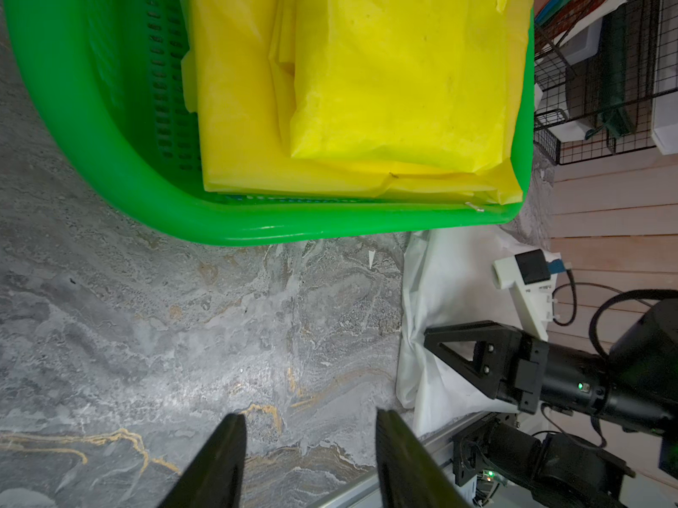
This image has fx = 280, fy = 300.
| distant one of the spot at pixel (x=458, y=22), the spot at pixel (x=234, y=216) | The spot at pixel (x=458, y=22). |
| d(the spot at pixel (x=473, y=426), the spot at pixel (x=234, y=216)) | 470 mm. |
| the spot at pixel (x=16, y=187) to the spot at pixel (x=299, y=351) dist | 209 mm. |
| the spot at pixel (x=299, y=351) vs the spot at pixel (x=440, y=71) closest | The spot at pixel (x=440, y=71). |
